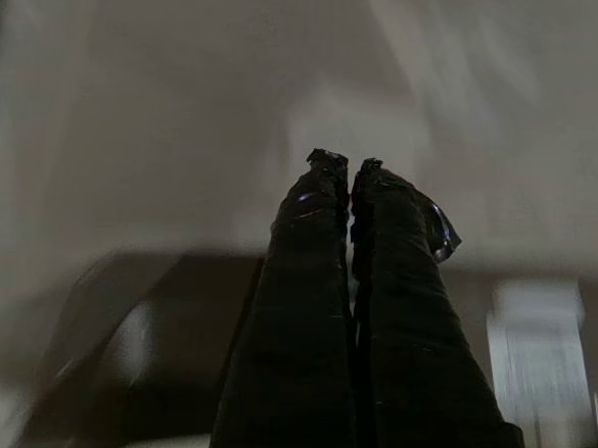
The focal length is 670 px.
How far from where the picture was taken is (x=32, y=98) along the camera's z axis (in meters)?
0.372

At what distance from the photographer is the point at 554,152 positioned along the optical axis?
495 millimetres

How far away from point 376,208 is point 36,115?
1.021ft

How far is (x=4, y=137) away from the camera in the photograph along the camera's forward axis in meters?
0.383

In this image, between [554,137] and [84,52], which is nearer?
[84,52]

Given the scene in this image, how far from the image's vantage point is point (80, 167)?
1.342ft

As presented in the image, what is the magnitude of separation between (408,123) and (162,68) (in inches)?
6.46

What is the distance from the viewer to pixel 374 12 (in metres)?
0.388

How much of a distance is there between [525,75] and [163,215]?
0.253 metres

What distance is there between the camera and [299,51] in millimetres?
394

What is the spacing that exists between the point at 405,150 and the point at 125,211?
19.1cm

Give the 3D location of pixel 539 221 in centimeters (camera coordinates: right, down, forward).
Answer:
(19.0, -0.1, 54.2)

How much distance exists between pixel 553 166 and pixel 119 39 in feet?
1.058

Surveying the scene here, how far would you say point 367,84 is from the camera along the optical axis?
0.419m

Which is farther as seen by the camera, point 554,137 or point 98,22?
point 554,137

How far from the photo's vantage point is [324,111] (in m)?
0.425

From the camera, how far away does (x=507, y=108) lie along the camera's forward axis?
0.457m

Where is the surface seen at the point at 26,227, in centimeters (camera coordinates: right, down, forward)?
(-17.5, 0.2, 42.8)

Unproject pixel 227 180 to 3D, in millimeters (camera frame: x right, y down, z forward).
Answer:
(-47, -28, 441)

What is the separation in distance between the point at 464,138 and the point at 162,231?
0.215 m
